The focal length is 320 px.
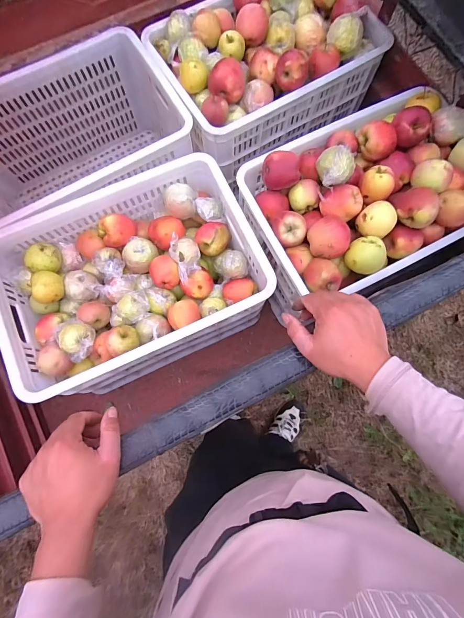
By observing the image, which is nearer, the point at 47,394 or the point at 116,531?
the point at 47,394

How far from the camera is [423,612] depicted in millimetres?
197

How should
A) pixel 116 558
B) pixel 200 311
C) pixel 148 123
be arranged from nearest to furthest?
pixel 200 311, pixel 148 123, pixel 116 558

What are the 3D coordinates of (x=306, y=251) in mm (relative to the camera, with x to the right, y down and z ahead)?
(155, -121, 671)

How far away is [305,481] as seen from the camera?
36.3 cm

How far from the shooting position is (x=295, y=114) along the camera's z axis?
2.646 feet

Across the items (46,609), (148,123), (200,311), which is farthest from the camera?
(148,123)

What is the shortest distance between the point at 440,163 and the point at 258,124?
40.2 cm

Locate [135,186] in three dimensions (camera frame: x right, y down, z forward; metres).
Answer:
(-0.209, -0.264, 0.692)

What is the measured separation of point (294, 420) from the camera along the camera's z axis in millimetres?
1275

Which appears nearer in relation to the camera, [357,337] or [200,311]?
[357,337]

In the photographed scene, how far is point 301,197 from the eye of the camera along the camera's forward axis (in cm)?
68.0

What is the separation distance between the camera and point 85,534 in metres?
0.353

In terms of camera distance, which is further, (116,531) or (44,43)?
(116,531)

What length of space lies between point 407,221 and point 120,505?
135.9 centimetres

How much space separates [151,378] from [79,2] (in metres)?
0.895

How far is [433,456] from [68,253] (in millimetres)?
746

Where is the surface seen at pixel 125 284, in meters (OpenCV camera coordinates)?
(-0.229, -0.054, 0.694)

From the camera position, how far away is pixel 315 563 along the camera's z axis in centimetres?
25.3

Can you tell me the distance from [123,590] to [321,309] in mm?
1370

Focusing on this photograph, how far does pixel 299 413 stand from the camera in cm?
129.2

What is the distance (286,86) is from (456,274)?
55.6 centimetres

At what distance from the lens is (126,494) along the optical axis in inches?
49.39
